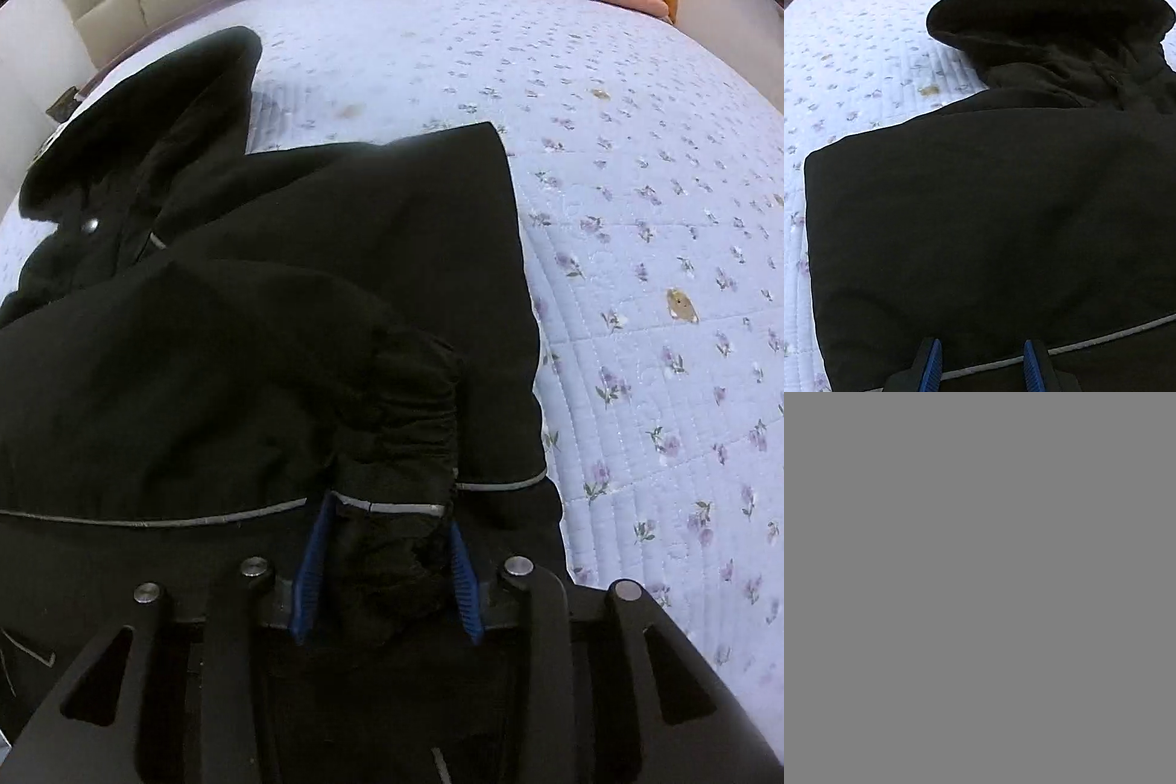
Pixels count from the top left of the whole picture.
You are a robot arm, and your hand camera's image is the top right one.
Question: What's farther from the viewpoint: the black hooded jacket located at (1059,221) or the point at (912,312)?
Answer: the black hooded jacket located at (1059,221)

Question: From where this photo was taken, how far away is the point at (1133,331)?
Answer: 11.8 centimeters

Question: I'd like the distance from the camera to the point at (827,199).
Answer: 15.0 centimeters

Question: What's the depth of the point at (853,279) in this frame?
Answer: 12.4 centimeters

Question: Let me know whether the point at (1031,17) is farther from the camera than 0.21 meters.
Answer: yes

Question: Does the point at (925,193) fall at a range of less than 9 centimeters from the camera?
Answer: no

